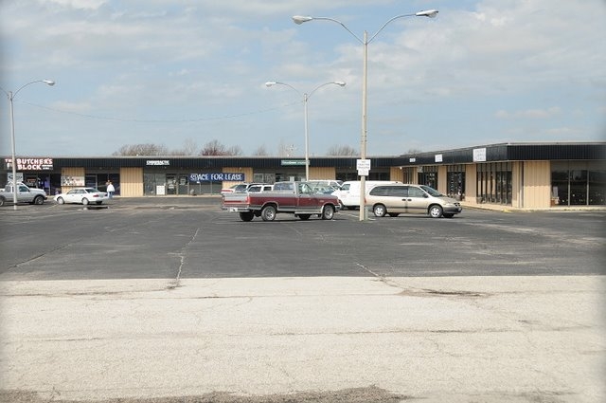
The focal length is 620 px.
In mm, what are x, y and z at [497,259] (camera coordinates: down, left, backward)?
(1434, -4829, -15344)

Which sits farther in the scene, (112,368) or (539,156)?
(539,156)

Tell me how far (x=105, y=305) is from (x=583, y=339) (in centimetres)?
680

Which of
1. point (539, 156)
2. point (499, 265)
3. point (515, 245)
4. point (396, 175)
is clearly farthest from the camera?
point (396, 175)

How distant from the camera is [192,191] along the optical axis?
75.0 metres

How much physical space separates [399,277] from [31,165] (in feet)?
222

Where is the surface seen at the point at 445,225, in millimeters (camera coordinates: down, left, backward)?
(1055, -6350, -27547)

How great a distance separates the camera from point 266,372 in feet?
20.7

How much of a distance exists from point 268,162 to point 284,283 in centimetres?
6298

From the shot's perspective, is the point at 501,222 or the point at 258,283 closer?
the point at 258,283

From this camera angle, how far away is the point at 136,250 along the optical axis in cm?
1756

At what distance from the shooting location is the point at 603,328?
319 inches

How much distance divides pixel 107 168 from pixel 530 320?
70868mm

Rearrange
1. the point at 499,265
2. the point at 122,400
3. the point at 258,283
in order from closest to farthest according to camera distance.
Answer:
the point at 122,400 → the point at 258,283 → the point at 499,265

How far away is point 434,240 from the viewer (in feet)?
66.9

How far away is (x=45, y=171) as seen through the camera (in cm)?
7300

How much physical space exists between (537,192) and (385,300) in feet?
124

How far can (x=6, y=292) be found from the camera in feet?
35.4

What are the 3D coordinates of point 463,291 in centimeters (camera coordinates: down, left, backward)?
(157, -280, -1078)

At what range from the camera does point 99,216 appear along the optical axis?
36.9 metres

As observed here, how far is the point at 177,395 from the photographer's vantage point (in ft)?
18.6

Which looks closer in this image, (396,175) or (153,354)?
(153,354)

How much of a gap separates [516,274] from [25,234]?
18.2 meters
